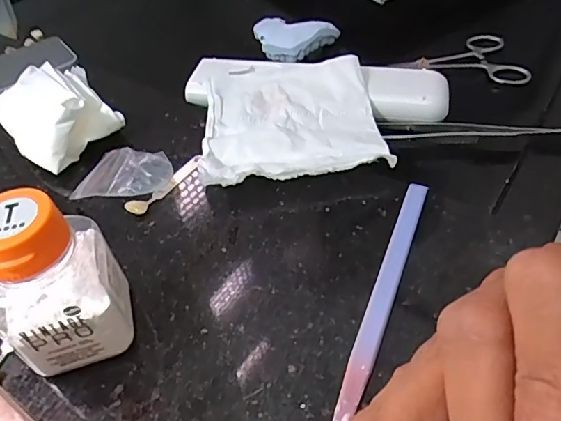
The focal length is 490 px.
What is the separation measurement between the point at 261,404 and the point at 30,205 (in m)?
0.110

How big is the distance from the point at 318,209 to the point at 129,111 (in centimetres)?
15.3

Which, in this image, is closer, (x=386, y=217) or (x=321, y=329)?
(x=321, y=329)

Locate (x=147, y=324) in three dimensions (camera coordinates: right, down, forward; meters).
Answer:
(-0.058, 0.049, 0.213)

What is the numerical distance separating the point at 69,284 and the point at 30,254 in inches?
1.52

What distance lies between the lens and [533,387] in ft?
0.326

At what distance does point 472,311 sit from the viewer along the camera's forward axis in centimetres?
11.3

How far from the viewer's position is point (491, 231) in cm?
23.0

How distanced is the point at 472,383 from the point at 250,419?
99mm

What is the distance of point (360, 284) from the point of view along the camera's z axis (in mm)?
217

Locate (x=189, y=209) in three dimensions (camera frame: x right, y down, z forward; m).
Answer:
(-0.048, -0.001, 0.258)

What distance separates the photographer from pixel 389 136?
29.9 cm

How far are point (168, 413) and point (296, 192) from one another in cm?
12.5

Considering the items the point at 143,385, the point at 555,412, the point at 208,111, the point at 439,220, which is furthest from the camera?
the point at 208,111

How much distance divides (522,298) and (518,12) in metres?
0.464

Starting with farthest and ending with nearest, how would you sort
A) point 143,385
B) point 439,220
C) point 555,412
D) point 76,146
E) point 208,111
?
point 208,111, point 76,146, point 439,220, point 143,385, point 555,412

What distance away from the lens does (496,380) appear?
0.107 metres

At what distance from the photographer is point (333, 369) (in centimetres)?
19.2

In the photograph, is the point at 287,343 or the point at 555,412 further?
the point at 287,343

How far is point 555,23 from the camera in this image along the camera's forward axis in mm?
494

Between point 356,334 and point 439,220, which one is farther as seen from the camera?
point 439,220

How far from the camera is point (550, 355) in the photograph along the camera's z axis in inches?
3.85

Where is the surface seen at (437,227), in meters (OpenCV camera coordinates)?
(0.076, 0.008, 0.233)
